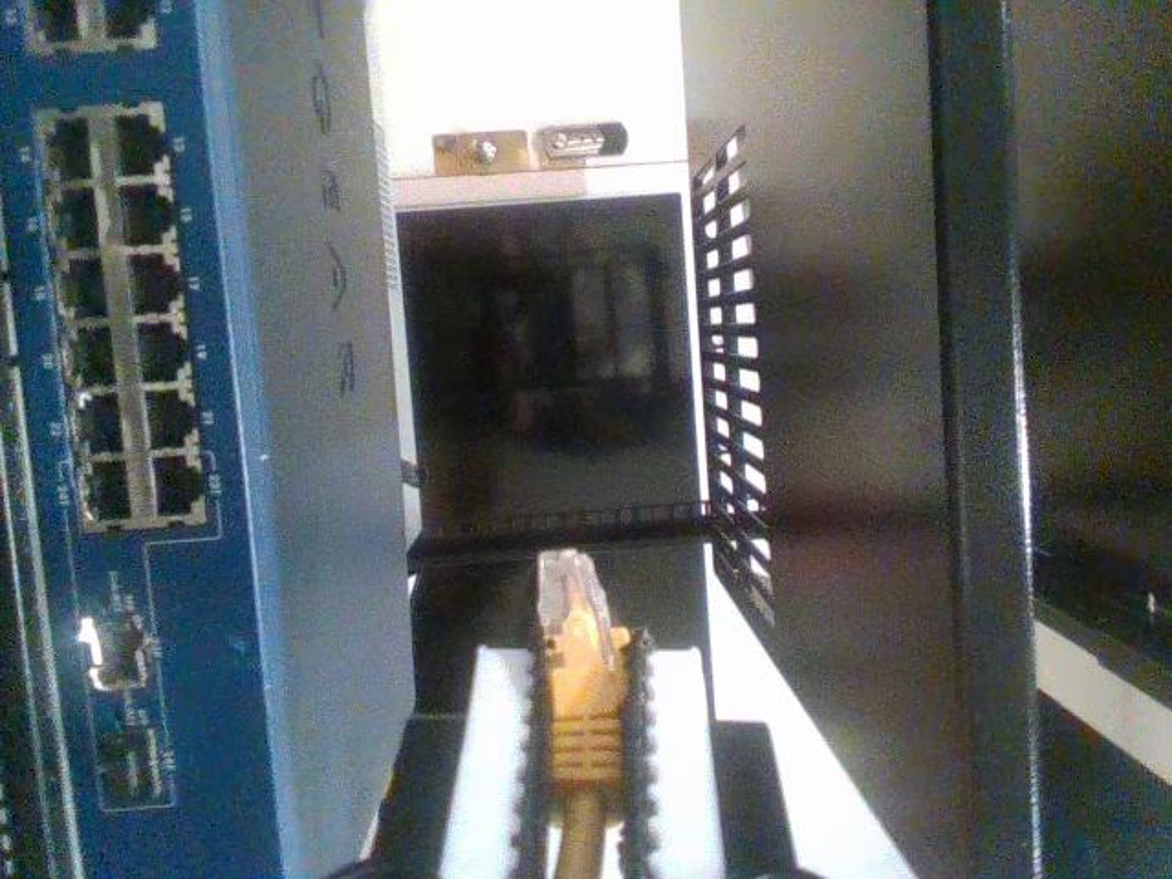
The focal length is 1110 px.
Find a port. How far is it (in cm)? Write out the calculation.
Location: (116, 640)
Endpoints: (108, 614), (120, 690)
Apparent size = sqrt((120 - 108)^2 + (690 - 614)^2) = 77 px
Actual size ≈ 1.7 cm
Depth = focal length * actual size / apparent size = 1110 * 1.7 / 77 = 24.5 cm
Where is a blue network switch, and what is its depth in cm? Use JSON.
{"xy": [209, 694], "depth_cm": 24.6}
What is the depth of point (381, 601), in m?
0.406
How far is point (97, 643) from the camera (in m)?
0.243
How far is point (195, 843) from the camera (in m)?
0.249
